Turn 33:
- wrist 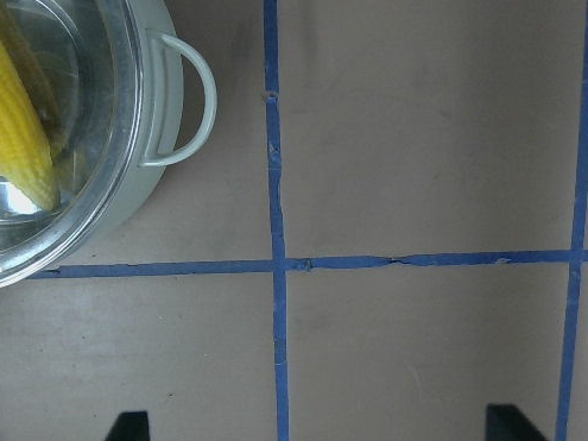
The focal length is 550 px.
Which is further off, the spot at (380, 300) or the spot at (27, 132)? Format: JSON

{"estimate": "spot at (380, 300)"}

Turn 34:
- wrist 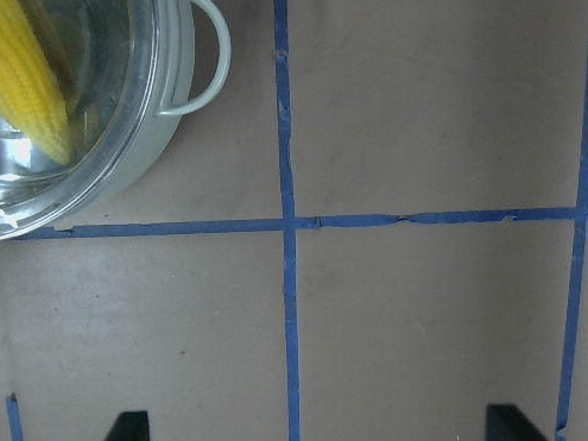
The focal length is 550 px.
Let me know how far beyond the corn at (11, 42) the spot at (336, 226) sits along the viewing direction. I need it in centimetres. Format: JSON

{"estimate_cm": 12.5}

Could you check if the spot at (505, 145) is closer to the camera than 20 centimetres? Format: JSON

{"estimate": false}

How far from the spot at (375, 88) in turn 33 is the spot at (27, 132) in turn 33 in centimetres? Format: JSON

{"estimate_cm": 24.1}

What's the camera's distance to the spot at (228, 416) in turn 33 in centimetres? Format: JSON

{"estimate_cm": 46.1}

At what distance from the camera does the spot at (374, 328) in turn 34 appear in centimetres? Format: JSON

{"estimate_cm": 46.7}

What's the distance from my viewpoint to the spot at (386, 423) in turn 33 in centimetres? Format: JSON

{"estimate_cm": 46.8}

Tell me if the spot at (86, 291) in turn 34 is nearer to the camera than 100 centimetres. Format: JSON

{"estimate": true}

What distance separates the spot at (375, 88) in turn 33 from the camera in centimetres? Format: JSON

{"estimate_cm": 41.3}

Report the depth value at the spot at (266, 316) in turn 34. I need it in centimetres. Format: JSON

{"estimate_cm": 46.1}

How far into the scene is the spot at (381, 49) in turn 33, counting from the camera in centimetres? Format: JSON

{"estimate_cm": 40.7}

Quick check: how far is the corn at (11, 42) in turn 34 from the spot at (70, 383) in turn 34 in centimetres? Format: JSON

{"estimate_cm": 28.8}

